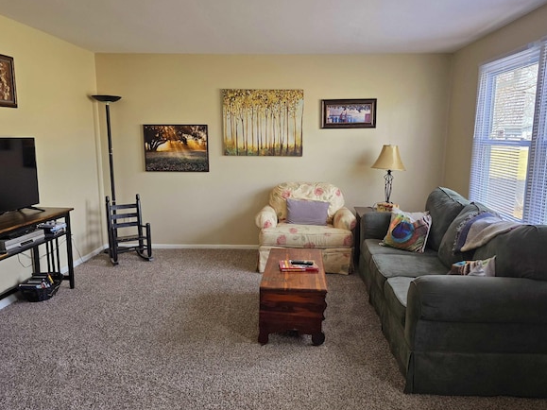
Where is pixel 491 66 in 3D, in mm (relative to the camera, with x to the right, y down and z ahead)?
(2097, -1329, 3791)

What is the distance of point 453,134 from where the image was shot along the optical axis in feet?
15.2

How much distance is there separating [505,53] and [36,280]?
4615 mm

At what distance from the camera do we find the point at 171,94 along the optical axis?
489cm

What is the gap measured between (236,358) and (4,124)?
9.06 ft

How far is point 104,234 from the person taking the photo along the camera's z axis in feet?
16.7

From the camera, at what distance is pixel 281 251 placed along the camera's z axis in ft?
11.7

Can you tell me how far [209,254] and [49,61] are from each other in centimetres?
264

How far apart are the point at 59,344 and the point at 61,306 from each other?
70cm

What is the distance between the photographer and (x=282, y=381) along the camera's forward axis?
92.2 inches

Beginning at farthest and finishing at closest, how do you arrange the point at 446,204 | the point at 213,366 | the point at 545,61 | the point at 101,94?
1. the point at 101,94
2. the point at 446,204
3. the point at 545,61
4. the point at 213,366

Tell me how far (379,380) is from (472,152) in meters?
2.82

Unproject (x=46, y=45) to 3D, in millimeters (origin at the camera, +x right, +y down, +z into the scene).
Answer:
(-2213, -1554, 3926)

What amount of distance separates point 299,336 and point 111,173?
3.08 m

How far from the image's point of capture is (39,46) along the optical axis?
3.81 meters

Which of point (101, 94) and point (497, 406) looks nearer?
point (497, 406)

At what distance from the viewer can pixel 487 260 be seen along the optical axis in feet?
7.73

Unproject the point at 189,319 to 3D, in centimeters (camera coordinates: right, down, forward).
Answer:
(-66, 91, 314)

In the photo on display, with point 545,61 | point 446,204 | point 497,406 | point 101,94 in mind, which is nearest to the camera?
point 497,406

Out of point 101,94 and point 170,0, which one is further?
point 101,94

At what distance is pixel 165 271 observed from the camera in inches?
168

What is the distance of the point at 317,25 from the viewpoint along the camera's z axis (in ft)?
11.5
